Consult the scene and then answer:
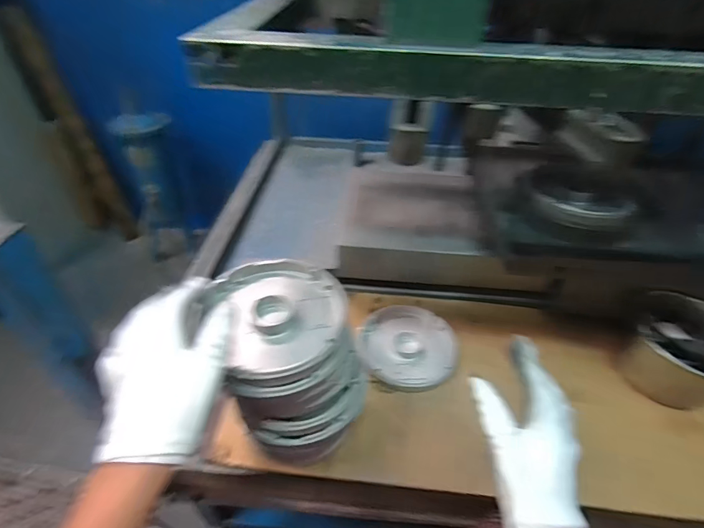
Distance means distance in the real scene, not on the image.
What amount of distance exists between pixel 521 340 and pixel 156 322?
1.027 feet

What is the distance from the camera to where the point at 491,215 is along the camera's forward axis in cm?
58.4

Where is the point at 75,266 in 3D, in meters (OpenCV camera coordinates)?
(-1.475, 0.012, 2.073)

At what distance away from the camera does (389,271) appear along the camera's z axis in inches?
23.89

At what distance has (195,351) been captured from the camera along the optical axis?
286mm

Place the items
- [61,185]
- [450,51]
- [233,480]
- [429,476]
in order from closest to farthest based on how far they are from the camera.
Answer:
[450,51] → [429,476] → [233,480] → [61,185]

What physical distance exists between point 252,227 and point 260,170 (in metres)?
0.29

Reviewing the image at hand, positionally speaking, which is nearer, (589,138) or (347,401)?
(589,138)

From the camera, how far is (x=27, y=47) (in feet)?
5.24

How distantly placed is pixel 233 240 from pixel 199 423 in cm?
71.1

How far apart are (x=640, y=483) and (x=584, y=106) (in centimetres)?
47.9

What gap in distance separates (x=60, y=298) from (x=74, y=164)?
0.71 m

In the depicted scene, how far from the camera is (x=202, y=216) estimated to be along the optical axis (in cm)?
187.1

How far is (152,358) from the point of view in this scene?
0.30m

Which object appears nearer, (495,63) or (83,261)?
(495,63)

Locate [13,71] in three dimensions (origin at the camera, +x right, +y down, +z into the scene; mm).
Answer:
(-1396, -792, 1601)

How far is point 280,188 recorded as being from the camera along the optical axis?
1147mm

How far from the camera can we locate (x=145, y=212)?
168.4 centimetres

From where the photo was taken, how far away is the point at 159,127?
154.2 cm

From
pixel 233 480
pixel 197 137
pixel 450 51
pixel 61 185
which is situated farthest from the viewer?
pixel 61 185

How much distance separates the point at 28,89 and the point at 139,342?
198.4 cm

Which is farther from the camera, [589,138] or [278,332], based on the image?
[278,332]

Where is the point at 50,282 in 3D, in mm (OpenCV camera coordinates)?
(-1531, 97, 1974)
